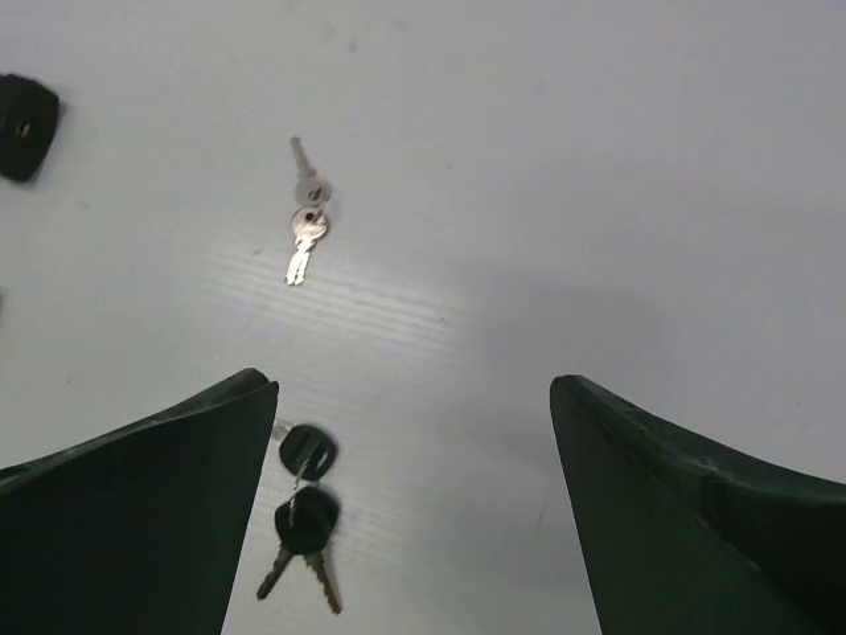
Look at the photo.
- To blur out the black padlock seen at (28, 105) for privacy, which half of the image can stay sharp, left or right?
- right
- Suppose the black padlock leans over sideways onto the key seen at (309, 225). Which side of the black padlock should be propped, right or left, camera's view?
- right
